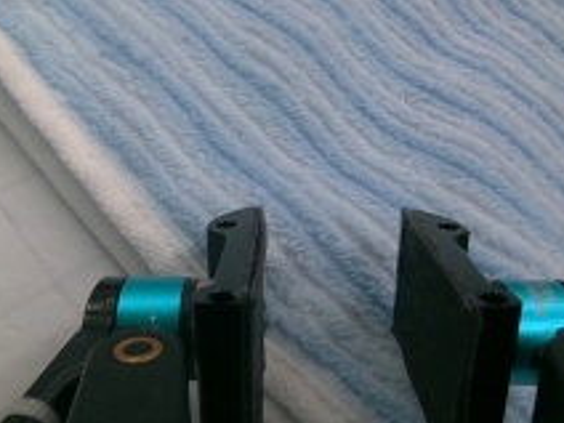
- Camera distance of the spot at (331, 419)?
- 3.9 in
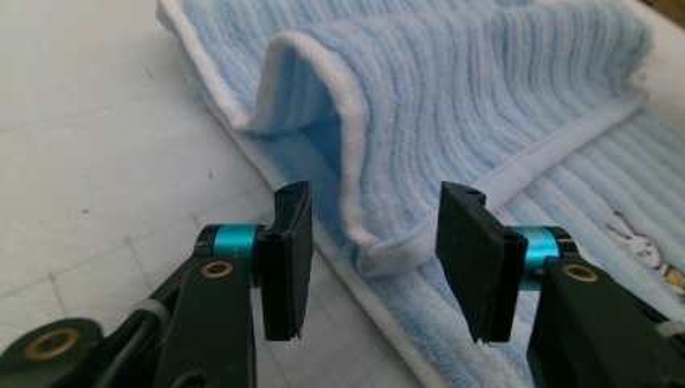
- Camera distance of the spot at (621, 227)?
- 6.7 in
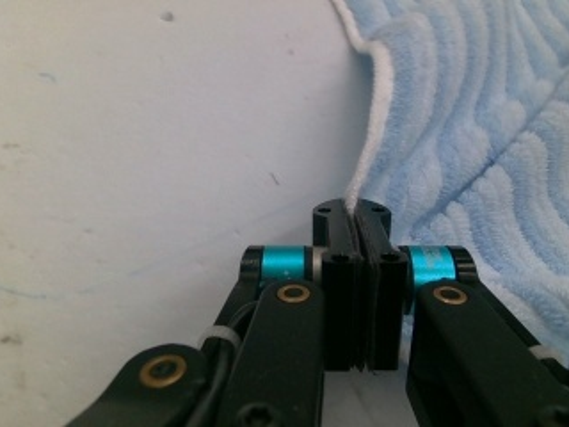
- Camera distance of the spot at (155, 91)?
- 6.1 in
